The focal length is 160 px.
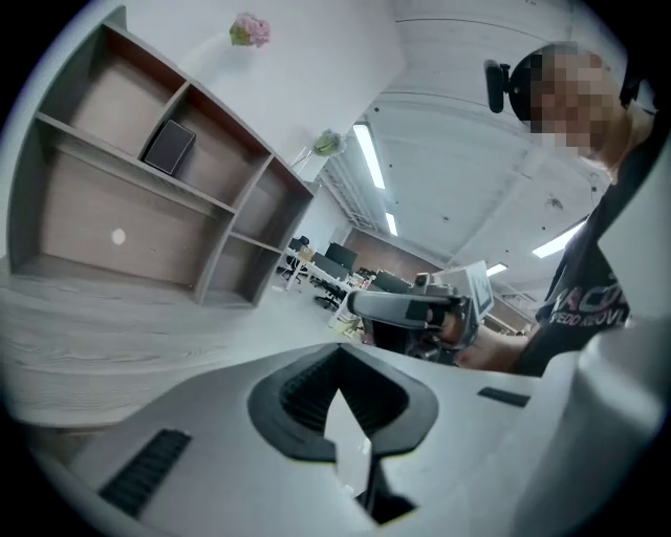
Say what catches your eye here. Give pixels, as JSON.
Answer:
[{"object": "dark box", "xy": [169, 148]}]

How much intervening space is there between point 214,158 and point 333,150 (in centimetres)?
38.8

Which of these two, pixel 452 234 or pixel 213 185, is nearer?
pixel 213 185

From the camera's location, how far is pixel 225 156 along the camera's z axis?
319mm

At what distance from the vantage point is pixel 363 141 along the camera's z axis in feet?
4.013

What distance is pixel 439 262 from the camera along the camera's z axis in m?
3.549

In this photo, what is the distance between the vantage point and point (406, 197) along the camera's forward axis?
2.357m

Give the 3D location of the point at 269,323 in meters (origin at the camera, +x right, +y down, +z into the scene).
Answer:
(-0.260, 0.201, 0.555)

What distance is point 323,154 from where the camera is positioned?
1.637ft

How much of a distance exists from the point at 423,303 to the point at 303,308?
8.317 feet

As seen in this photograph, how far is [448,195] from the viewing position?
5.836 feet

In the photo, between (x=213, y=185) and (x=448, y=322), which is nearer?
(x=448, y=322)

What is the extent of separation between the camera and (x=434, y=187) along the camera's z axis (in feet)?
5.890

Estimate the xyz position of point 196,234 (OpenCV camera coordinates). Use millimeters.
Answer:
(-405, -104, 356)

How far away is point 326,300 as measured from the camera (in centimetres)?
342.9

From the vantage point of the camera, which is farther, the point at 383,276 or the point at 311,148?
the point at 383,276

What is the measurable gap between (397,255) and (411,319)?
407.5 cm

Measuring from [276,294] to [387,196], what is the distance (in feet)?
8.364
